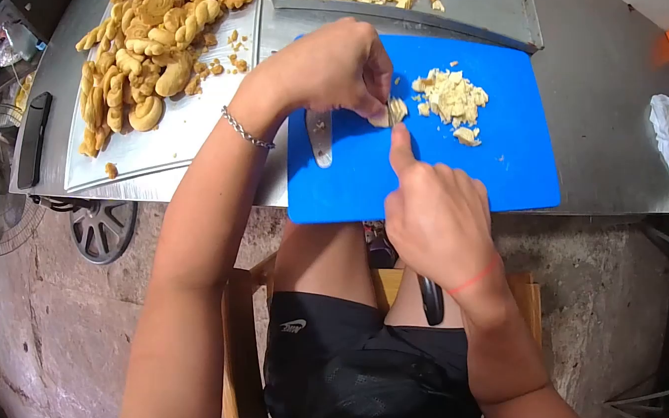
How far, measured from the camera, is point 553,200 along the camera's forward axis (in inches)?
12.57

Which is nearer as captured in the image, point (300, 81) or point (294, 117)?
point (300, 81)

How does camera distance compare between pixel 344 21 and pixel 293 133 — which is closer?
pixel 344 21

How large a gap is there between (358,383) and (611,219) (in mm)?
1603

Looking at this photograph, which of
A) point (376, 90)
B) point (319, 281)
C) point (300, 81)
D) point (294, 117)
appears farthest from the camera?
point (319, 281)

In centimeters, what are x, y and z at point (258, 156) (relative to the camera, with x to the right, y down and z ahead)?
(-6.9, -4.6, 26.6)

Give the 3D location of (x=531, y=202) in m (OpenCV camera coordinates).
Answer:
(0.242, -0.007, 0.322)

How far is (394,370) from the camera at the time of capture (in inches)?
15.26

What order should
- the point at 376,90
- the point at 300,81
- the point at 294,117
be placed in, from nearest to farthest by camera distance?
the point at 300,81
the point at 376,90
the point at 294,117

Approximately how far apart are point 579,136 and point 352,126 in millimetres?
346

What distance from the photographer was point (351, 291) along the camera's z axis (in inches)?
19.91

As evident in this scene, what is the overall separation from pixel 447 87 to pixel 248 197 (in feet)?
0.856

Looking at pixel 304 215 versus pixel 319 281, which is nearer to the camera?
pixel 304 215

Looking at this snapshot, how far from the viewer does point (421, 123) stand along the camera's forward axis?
0.335 m

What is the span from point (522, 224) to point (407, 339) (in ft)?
3.080

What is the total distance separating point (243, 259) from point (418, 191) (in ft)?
3.129

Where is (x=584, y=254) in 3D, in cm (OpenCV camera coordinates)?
(119.8, 24.1, 110.9)

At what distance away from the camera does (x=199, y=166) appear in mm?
260

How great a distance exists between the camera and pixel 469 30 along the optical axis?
346mm

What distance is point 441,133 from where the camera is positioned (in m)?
0.332

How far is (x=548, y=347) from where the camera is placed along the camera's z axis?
1.067 meters

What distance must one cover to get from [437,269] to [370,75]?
0.204m

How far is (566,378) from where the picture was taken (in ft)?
3.396
